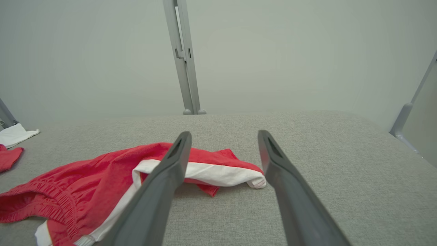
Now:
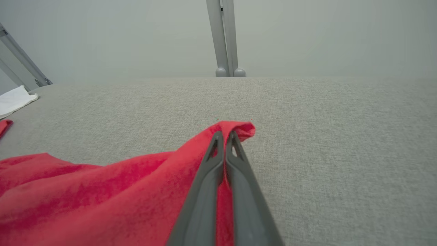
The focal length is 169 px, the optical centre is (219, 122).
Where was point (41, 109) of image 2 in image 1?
[49, 139]
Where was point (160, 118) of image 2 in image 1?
[152, 138]
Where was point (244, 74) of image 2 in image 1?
[205, 113]
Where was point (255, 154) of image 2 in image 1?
[207, 149]
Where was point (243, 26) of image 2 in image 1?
[202, 81]
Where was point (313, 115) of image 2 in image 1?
[238, 131]
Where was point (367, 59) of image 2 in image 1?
[282, 101]
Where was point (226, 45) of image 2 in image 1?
[190, 93]
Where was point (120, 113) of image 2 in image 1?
[122, 137]
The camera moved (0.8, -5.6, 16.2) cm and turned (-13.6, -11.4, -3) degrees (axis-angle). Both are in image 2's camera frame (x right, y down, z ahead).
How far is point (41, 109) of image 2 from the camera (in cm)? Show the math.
In image 1: (49, 139)
Lens distortion: too large to triangulate
Depth ~ 30.8 cm
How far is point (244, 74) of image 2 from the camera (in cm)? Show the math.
In image 1: (205, 113)
Lens distortion: small
Corrected for the turn = (205, 113) rotated by (13.6, 11.4, 3) degrees = (241, 71)
Shift in x = 241 - 244 = -3 px, too small to triangulate
Depth ~ 58.1 cm
